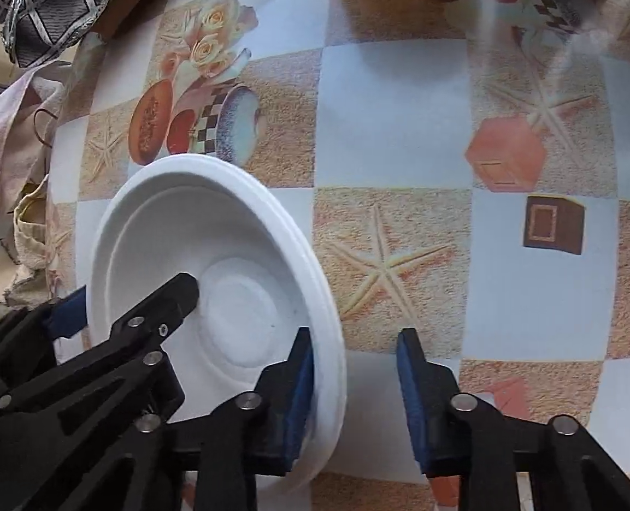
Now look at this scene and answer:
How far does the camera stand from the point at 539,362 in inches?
4.03

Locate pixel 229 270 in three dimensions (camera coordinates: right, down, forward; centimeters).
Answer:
(-3.9, 0.7, 14.9)

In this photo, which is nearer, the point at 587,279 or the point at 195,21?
the point at 587,279

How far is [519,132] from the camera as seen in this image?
102 millimetres

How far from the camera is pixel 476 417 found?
66 millimetres

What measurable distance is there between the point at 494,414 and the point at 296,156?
0.381 ft

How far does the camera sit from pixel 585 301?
0.311 feet

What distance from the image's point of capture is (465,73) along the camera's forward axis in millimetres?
107

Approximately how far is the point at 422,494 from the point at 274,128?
7.00 inches

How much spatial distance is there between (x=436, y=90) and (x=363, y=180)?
0.047 m

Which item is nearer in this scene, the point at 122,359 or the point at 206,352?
the point at 122,359

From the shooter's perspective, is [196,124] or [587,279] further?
[196,124]

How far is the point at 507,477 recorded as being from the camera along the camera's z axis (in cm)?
4.7

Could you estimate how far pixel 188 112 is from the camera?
0.157m

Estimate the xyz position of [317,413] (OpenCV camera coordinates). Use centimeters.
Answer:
(0.0, 4.3, 8.5)

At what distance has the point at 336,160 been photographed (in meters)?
0.129

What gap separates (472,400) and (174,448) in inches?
2.96

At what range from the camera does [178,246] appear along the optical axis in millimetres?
145

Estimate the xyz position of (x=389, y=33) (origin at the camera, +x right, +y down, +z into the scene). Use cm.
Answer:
(2.9, -9.4, 11.8)

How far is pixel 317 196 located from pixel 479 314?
0.253 ft
